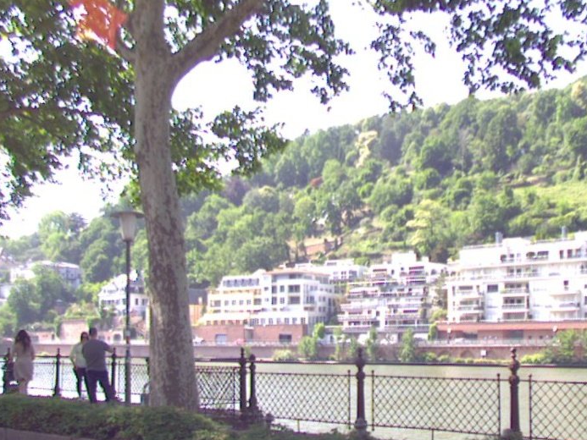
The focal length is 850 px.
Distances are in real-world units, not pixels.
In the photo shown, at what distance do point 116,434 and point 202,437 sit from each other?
4.55 ft

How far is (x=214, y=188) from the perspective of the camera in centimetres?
2330

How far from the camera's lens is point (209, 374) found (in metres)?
14.3

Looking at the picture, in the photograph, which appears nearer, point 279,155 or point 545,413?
point 545,413

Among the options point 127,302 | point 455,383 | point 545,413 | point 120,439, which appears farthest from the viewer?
point 127,302

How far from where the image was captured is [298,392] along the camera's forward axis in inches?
505

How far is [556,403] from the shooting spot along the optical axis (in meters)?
9.86

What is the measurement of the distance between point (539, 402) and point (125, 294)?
315 inches

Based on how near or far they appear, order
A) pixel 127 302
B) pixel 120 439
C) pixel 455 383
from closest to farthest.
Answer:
pixel 120 439
pixel 455 383
pixel 127 302

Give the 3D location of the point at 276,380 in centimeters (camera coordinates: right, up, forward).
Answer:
(-27, -246, 1314)

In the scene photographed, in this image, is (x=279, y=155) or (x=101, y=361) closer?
(x=101, y=361)

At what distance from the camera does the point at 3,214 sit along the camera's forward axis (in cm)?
3147

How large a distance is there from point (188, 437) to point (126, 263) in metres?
7.26

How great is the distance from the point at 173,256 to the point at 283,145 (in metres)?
10.9

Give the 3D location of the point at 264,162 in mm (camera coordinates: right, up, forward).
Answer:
(-736, 1424, 22534)

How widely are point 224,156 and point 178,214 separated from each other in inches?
425

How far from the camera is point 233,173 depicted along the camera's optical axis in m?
21.9

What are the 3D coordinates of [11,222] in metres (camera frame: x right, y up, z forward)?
(-10.74, -0.15, 32.83)

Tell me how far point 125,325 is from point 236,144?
25.5ft

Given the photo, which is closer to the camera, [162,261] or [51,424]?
[51,424]

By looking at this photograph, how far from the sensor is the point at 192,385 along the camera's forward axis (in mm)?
11577

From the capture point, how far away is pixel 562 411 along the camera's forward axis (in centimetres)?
983

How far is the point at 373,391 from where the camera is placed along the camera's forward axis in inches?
463
